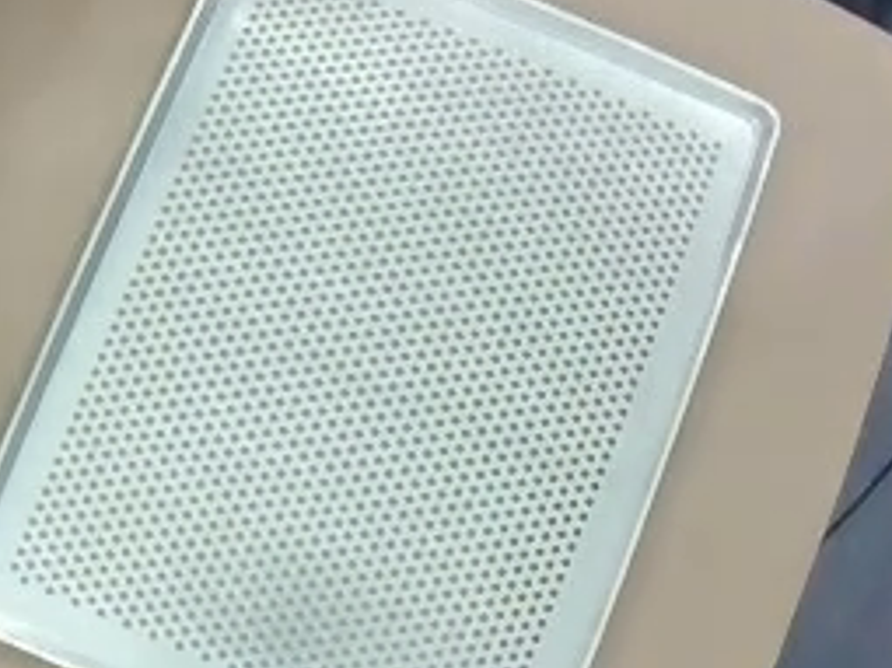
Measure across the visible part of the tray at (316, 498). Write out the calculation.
True size ≈ 30.9 cm
Edges: (87, 247), (656, 483)
Size in pixels = √((656 - 87)² + (483 - 247)²) = 616 px
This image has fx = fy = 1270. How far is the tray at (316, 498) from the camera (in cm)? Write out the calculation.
Distance from the camera = focal length · true size / size in pixels = 1270 · 30.9 / 616 = 63.7 cm
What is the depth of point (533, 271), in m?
0.627
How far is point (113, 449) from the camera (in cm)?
62.1
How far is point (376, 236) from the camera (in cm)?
62.9
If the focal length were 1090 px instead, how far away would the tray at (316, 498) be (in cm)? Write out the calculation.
Distance from the camera = focal length · true size / size in pixels = 1090 · 30.9 / 616 = 54.7 cm
